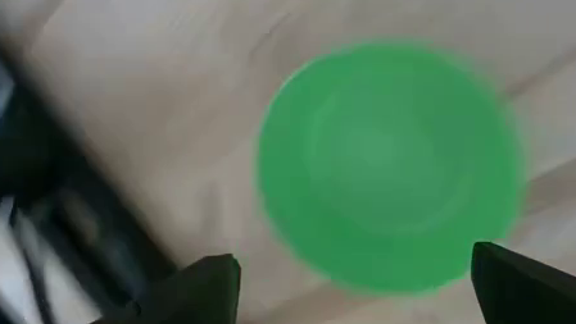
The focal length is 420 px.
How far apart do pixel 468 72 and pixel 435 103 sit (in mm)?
22

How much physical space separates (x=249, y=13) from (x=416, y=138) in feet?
0.38

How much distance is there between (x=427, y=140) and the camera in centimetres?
22.6

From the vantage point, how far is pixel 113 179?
300 mm

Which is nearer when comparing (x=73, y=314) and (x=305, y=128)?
(x=305, y=128)

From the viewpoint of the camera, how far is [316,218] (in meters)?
0.24

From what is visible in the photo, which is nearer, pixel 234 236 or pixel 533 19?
pixel 533 19

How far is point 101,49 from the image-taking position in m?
0.27

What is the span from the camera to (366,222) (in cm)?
24.4

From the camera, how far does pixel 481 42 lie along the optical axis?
20.5cm

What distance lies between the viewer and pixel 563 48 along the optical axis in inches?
7.65

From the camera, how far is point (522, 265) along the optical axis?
0.08 meters

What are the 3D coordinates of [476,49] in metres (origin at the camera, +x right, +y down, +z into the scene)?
(0.095, -0.057, 0.207)

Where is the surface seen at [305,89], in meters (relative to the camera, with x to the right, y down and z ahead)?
(0.010, -0.040, 0.233)

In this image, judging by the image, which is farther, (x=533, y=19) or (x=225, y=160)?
(x=225, y=160)

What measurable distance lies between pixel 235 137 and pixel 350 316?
0.14 metres

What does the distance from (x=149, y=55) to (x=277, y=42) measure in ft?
0.27

